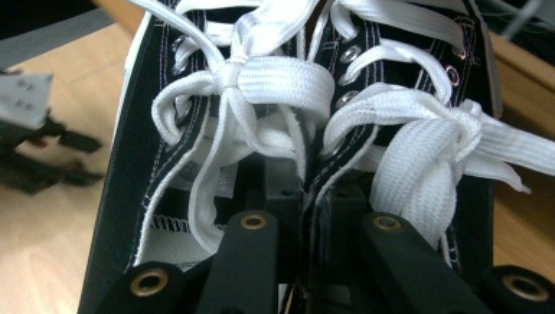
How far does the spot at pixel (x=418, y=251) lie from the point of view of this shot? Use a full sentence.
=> The distance from the camera to the spot at pixel (x=418, y=251) is 6.4 centimeters.
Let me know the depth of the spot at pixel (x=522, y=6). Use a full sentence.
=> The range from the camera to the spot at pixel (x=522, y=6) is 131.3 centimeters.
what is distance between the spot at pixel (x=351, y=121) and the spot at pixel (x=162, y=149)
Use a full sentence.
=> The distance of the spot at pixel (x=351, y=121) from the spot at pixel (x=162, y=149) is about 6.5 centimeters.
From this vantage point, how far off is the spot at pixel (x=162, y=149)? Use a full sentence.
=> The spot at pixel (x=162, y=149) has a depth from the camera of 10.9 centimeters.
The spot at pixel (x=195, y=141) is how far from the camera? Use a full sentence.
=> The camera sees the spot at pixel (x=195, y=141) at a depth of 10.2 centimeters.
